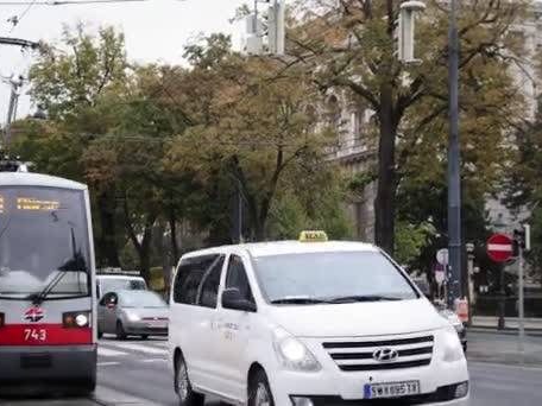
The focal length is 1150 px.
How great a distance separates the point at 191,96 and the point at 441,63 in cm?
1875

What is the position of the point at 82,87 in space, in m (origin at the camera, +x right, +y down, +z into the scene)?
(-10.55, -6.49, 64.38)

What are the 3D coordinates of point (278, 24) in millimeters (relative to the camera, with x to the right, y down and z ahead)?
(144, -3338, 21487)

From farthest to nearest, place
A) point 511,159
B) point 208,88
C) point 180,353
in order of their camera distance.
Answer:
point 208,88
point 511,159
point 180,353

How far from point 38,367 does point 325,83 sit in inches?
797

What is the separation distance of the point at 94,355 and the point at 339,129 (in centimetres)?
3171

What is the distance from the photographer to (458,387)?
1043 cm

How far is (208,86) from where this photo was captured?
159ft

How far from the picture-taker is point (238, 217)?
2001 inches

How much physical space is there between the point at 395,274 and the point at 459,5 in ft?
76.3

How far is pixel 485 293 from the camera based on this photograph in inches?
3053

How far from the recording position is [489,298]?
222ft

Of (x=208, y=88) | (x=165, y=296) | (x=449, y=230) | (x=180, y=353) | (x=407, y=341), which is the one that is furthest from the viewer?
(x=165, y=296)

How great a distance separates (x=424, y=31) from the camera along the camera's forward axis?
33.2 metres

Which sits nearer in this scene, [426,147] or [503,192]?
[426,147]

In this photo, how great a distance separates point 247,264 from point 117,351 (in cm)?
1439

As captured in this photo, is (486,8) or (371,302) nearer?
(371,302)

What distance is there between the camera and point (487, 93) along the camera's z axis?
34419 mm

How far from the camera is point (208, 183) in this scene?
5306cm

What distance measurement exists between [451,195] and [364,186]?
39.5 m

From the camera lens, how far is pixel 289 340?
10.2m

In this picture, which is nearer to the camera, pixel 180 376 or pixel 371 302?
pixel 371 302

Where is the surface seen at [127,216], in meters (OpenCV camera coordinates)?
(-7.55, 0.72, 60.61)
